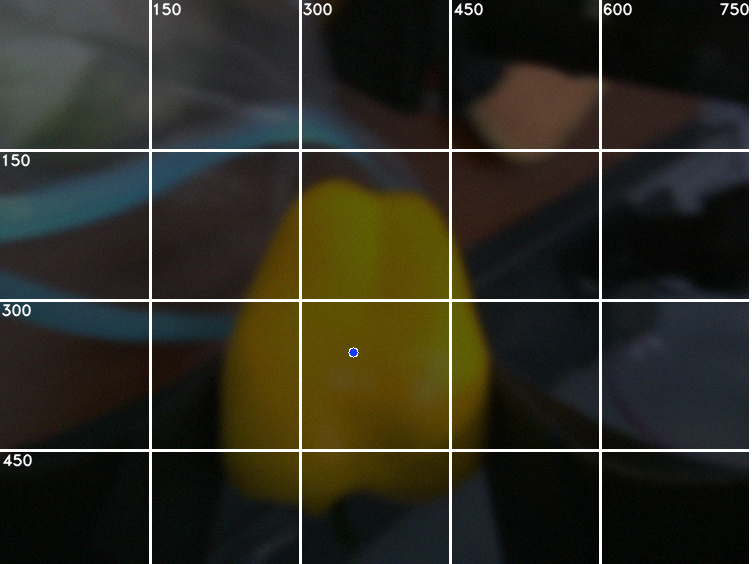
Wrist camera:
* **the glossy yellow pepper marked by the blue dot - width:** 6.2 centimetres
